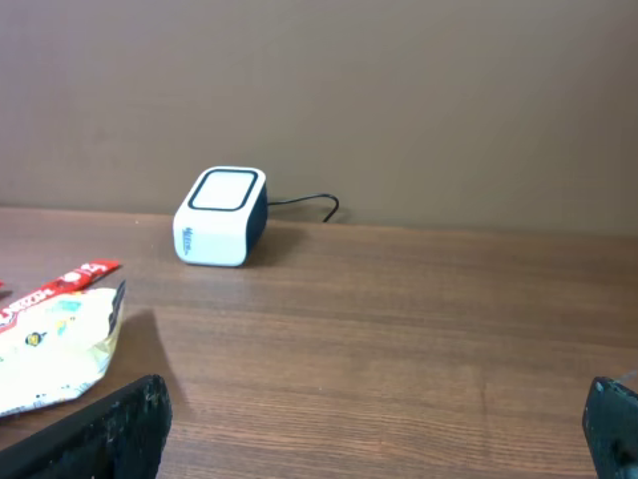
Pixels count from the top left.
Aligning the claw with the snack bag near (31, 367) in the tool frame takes 25.1 centimetres to the left and 14.2 centimetres down.
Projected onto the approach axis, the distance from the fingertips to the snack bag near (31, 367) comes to 16.8 centimetres.
